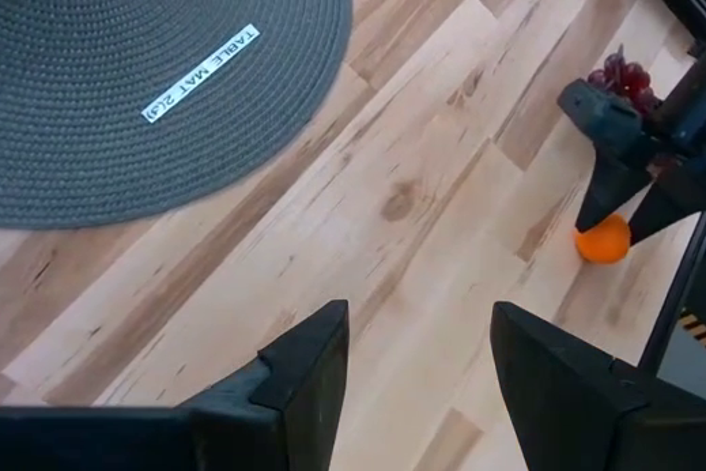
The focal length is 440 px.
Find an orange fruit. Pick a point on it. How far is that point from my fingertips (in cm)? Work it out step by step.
Where the fingertips would meet: pixel (428, 323), depth ≈ 11.0 cm
Orange fruit: pixel (603, 240), depth ≈ 35.0 cm
Forward = object depth - fingertip depth = 35.0 - 11.0 = 24.0 cm
Right of the fingertips ≈ 16.1 cm
Down from the fingertips ≈ -2.4 cm
Distance = sqrt(forward^2 + right^2 + down^2) = sqrt(24.0^2 + 16.1^2 + (-2.4)^2) = 29.0 cm
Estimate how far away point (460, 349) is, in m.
0.32
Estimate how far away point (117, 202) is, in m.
0.25
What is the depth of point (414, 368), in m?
0.30
